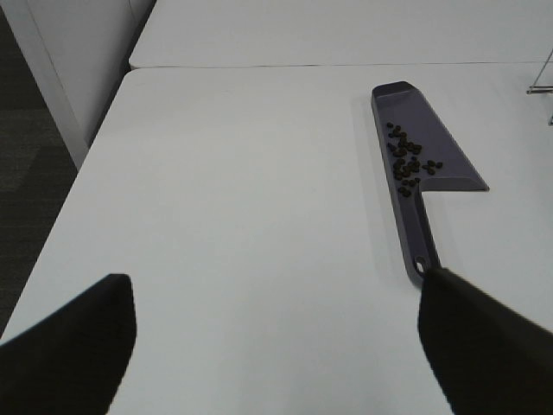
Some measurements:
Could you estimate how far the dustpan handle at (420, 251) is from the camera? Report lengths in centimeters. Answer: 44.3 centimetres
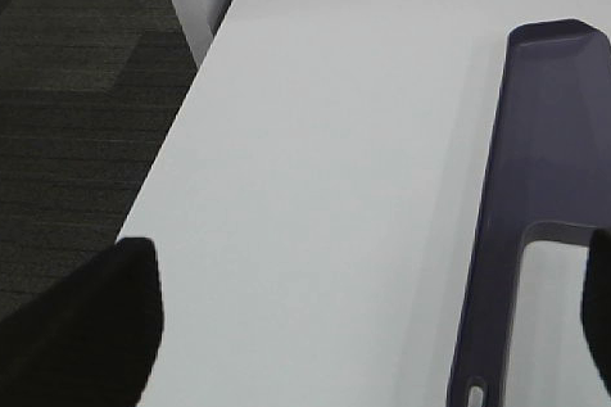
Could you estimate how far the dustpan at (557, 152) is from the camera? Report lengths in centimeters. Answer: 46.5 centimetres
